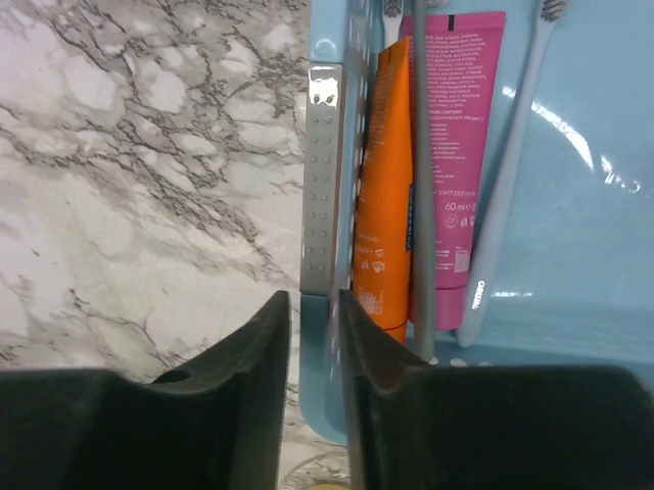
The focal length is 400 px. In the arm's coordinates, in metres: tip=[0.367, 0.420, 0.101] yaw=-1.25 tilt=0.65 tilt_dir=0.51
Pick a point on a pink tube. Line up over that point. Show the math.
Pink tube: at (464, 41)
Where the gripper would land: (314, 300)
Offset right in the image ≈ 0.059 m
Offset up in the image ≈ 0.103 m
Image right, in the arm's axes = (cos(yaw), sin(yaw)) = (cos(-1.25), sin(-1.25)) = (0.315, -0.949)
Image up, in the arm's axes = (-sin(yaw), cos(yaw)) = (0.949, 0.315)
Move = offset right · image right + offset up · image up = 0.059 · (0.315, -0.949) + 0.103 · (0.949, 0.315) = (0.116, -0.024) m
Target = tip + move = (0.367, 0.420) + (0.116, -0.024) = (0.483, 0.396) m
Length of the move = √(0.116² + (-0.024)²) = 0.118 m
Lined up before the move (within 0.02 m)? 0.118 ≥ 0.02, so no
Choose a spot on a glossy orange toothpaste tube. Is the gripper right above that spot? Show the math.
Glossy orange toothpaste tube: at (382, 234)
Where the gripper would land: (314, 300)
Offset right in the image ≈ 0.024 m
Offset up in the image ≈ 0.017 m
Image right, in the arm's axes = (cos(yaw), sin(yaw)) = (cos(-1.25), sin(-1.25)) = (0.315, -0.949)
Image up, in the arm's axes = (-sin(yaw), cos(yaw)) = (0.949, 0.315)
Move = offset right · image right + offset up · image up = 0.024 · (0.315, -0.949) + 0.017 · (0.949, 0.315) = (0.024, -0.017) m
Target = tip + move = (0.367, 0.420) + (0.024, -0.017) = (0.391, 0.403) m
Length of the move = √(0.024² + (-0.017)²) = 0.029 m
Lined up (within 0.02 m)? 0.029 ≥ 0.02, so no
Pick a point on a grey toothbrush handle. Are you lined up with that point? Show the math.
Grey toothbrush handle: at (494, 227)
Where the gripper would land: (314, 300)
Offset right in the image ≈ 0.080 m
Offset up in the image ≈ 0.015 m
Image right, in the arm's axes = (cos(yaw), sin(yaw)) = (cos(-1.25), sin(-1.25)) = (0.315, -0.949)
Image up, in the arm's axes = (-sin(yaw), cos(yaw)) = (0.949, 0.315)
Move = offset right · image right + offset up · image up = 0.080 · (0.315, -0.949) + 0.015 · (0.949, 0.315) = (0.039, -0.071) m
Target = tip + move = (0.367, 0.420) + (0.039, -0.071) = (0.406, 0.349) m
Length of the move = √(0.039² + (-0.071)²) = 0.081 m
Lined up (within 0.02 m)? 0.081 ≥ 0.02, so no
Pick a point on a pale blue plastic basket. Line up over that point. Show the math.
Pale blue plastic basket: at (573, 290)
Where the gripper would land: (314, 300)
Offset right in the image ≈ 0.126 m
Offset up in the image ≈ -0.021 m, after correcting for the viewing angle (in raw pixels, the point is above the landing spot)
Image right, in the arm's axes = (cos(yaw), sin(yaw)) = (cos(-1.25), sin(-1.25)) = (0.315, -0.949)
Image up, in the arm's axes = (-sin(yaw), cos(yaw)) = (0.949, 0.315)
Move = offset right · image right + offset up · image up = 0.126 · (0.315, -0.949) + (-0.021) · (0.949, 0.315) = (0.020, -0.126) m
Target = tip + move = (0.367, 0.420) + (0.020, -0.126) = (0.387, 0.294) m
Length of the move = √(0.020² + (-0.126)²) = 0.128 m
Lined up before the move (within 0.02 m)? 0.128 ≥ 0.02, so no
